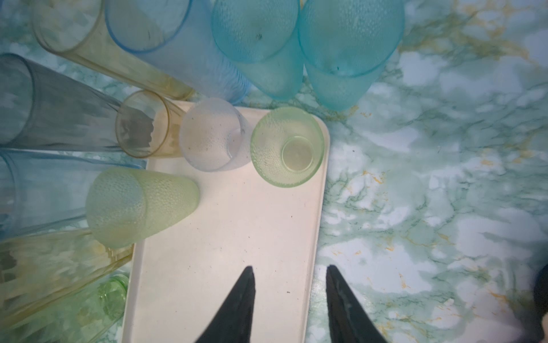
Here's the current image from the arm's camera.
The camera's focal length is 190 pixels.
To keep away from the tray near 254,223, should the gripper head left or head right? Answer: right
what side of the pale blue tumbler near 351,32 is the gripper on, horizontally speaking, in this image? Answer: left
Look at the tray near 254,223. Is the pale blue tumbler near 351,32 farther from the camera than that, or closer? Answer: closer
